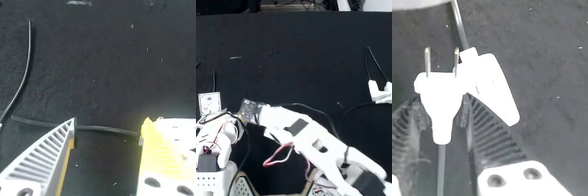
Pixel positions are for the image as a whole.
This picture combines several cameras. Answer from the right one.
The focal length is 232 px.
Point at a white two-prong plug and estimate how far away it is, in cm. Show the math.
Pixel: (437, 96)
Edges: (420, 99), (467, 89)
Size in the image = sqrt((467 - 420)^2 + (99 - 89)^2) = 48 px
Physical size ≈ 2.5 cm
Depth = focal length * physical size / size in the image = 232 * 2.5 / 48 = 12.1 cm
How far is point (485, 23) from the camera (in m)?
0.17
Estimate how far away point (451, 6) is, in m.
0.16
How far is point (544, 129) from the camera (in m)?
0.18
